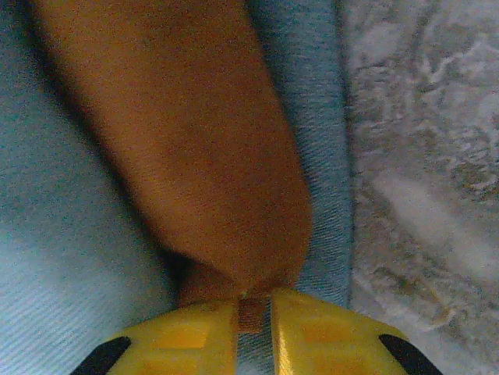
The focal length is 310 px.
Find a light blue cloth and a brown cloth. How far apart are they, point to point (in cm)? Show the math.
Light blue cloth: at (83, 276), depth ≈ 6.3 cm
Brown cloth: at (168, 76), depth ≈ 6.5 cm
Offset in the image plane ≈ 4.6 cm
Depth offset = 6.5 - 6.3 = 0.2 cm
Total distance = √(offset in the image plane² + depth offset²) = √(4.6² + 0.2²) = 4.6 cm
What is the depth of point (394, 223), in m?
0.081
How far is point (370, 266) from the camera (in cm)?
9.2
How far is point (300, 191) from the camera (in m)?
0.084
